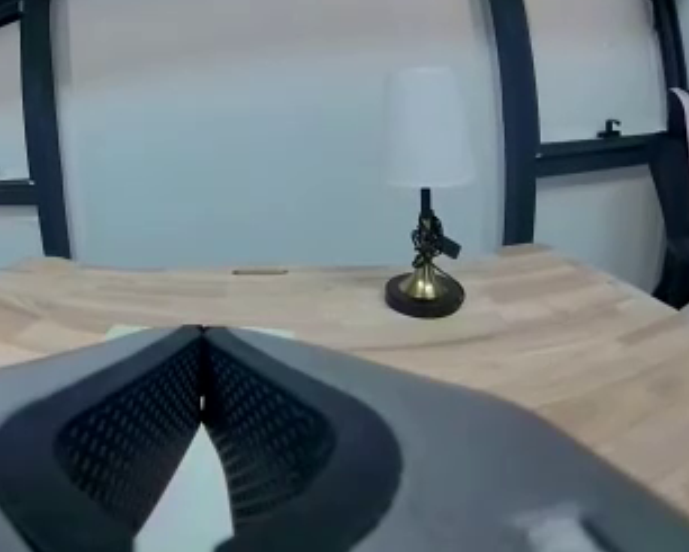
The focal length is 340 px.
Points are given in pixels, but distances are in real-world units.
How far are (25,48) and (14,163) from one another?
476mm

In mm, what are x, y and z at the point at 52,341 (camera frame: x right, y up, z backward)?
(-417, -133, -407)

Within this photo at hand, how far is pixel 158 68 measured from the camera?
82.0cm

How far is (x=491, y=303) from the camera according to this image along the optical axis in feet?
1.98

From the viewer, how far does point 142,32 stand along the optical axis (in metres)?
0.76

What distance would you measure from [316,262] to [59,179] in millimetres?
970

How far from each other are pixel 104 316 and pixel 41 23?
3.647 feet

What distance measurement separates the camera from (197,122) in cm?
90.9

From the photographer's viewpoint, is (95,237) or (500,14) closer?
(500,14)

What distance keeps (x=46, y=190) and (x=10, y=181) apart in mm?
242

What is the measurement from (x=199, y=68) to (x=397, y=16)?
0.65 meters

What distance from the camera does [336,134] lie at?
988 millimetres

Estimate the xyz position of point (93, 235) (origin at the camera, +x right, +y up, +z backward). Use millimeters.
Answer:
(-884, 97, -1008)

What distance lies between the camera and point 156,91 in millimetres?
848

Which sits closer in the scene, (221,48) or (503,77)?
(221,48)

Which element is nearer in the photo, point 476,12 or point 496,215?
point 476,12

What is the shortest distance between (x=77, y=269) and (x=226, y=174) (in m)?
0.53

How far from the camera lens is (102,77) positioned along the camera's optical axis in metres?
0.80

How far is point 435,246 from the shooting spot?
22.65 inches

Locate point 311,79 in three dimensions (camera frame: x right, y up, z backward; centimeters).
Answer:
(-6.6, 57.2, -91.5)

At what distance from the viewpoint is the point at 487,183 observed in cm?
112.6
